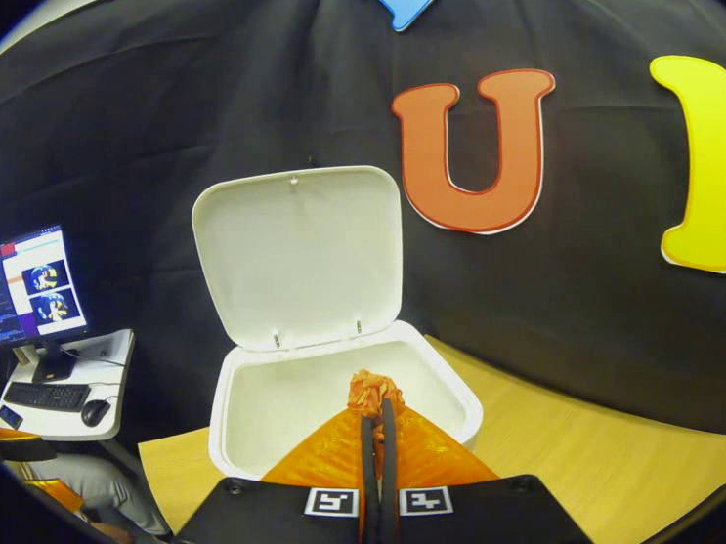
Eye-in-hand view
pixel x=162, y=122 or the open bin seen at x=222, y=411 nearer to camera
The open bin seen at x=222, y=411.
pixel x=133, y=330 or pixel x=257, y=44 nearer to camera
Pixel x=257, y=44.
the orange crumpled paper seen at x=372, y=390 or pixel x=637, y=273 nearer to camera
The orange crumpled paper seen at x=372, y=390.
